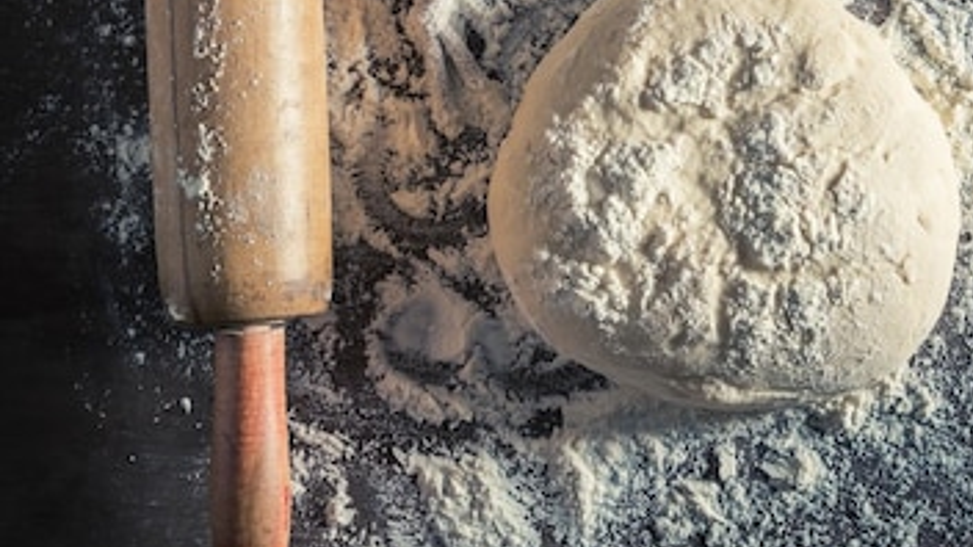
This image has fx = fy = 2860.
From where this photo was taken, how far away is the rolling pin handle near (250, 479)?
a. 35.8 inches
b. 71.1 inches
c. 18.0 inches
a.
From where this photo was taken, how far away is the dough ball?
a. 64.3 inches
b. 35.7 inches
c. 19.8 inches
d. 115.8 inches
b.
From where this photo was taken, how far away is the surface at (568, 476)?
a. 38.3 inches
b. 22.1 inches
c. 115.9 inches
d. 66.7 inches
a.
